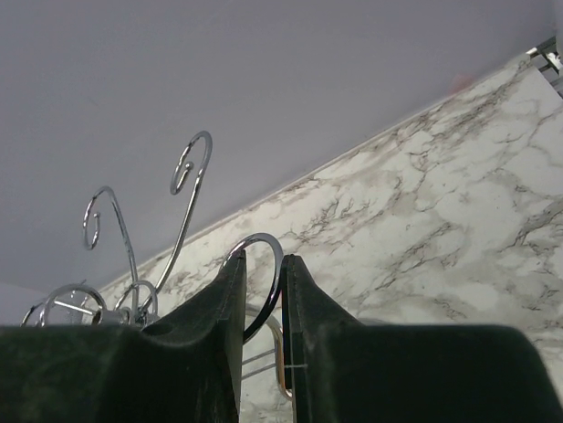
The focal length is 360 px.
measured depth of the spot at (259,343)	554 millimetres
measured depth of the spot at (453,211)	450 millimetres
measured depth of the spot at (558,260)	360 millimetres
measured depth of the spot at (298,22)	429 millimetres
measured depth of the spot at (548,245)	371 millimetres
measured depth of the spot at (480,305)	388 millimetres
